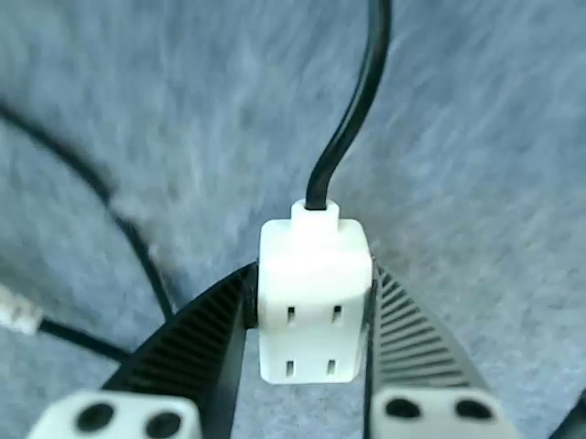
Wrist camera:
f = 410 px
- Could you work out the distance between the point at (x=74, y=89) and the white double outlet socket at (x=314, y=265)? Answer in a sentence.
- From the point at (x=74, y=89) to the white double outlet socket at (x=314, y=265) it is 3.0 inches.
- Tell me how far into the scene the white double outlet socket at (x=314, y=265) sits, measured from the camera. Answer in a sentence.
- The estimated depth of the white double outlet socket at (x=314, y=265) from the camera is 4.2 inches.
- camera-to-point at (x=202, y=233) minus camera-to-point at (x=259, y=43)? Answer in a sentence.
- The depth of the point at (x=202, y=233) exceeds that of the point at (x=259, y=43) by 1.0 inches.
